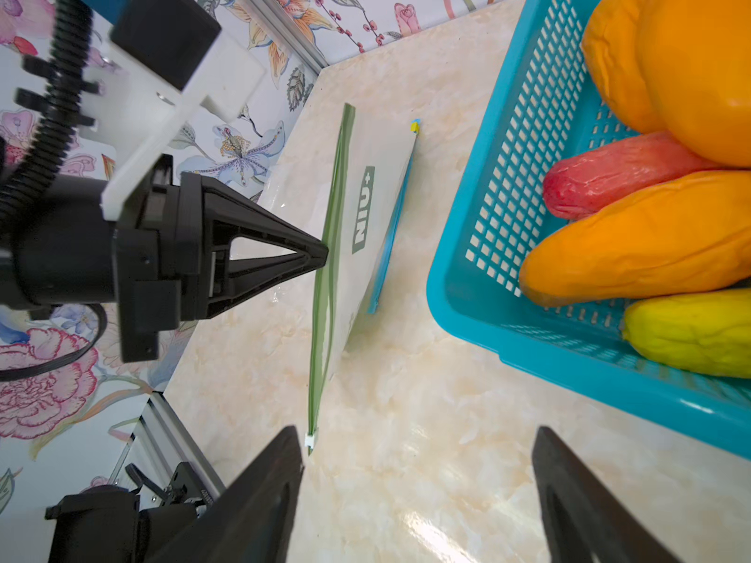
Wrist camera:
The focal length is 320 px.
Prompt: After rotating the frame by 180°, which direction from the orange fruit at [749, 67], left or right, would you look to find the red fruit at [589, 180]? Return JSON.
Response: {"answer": "right"}

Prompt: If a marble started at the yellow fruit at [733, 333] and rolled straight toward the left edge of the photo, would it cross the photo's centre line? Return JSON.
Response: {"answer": "yes"}

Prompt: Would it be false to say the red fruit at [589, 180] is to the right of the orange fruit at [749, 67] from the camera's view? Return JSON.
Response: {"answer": "yes"}

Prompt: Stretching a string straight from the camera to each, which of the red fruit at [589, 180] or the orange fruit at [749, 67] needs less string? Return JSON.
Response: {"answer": "the orange fruit"}

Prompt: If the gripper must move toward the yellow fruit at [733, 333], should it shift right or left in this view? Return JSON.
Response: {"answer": "right"}

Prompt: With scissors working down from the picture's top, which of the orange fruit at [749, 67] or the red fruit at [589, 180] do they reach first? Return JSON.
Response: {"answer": "the orange fruit"}

